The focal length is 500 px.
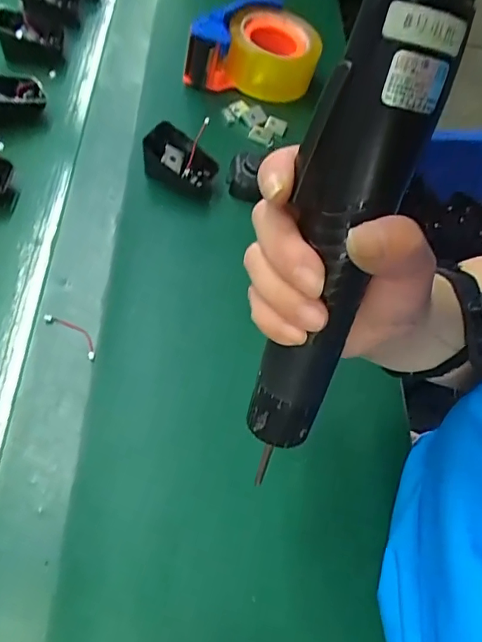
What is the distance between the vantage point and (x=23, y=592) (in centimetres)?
30.1

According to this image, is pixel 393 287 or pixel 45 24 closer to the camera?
pixel 393 287

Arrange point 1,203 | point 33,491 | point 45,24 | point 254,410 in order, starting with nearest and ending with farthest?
point 254,410, point 33,491, point 1,203, point 45,24

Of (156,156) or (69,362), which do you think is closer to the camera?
(69,362)

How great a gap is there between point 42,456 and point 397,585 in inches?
9.67

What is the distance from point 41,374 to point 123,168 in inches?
8.89

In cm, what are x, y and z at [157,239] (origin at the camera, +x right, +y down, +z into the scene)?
(-7.4, -7.2, 44.5)

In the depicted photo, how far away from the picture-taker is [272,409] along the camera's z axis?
24.2 centimetres

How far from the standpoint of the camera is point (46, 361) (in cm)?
37.8

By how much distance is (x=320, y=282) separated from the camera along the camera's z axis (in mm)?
196

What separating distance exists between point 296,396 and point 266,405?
1.7 cm

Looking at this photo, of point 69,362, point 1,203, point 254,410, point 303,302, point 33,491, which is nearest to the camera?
point 303,302

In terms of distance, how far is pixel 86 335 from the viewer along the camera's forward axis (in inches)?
15.29

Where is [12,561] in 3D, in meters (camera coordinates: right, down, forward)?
(-0.140, 0.147, 0.308)

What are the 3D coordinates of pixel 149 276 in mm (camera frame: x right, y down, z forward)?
(-78, -38, 426)

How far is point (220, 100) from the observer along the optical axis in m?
0.54

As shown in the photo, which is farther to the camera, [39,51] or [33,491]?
[39,51]

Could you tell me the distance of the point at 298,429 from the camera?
248 mm

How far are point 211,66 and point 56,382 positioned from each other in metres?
0.37

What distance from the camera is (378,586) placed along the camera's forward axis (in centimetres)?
32.9

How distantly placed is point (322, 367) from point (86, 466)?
19.7cm

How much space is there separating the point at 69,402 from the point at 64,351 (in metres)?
0.04

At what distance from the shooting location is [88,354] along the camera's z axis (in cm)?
38.1
